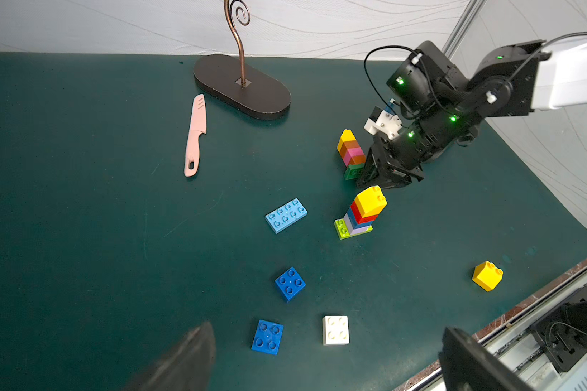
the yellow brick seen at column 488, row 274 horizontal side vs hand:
Right.
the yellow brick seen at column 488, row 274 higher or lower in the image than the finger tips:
Higher.
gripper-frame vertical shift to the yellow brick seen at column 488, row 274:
Down: 196 millimeters.
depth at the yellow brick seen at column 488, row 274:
414 millimeters.
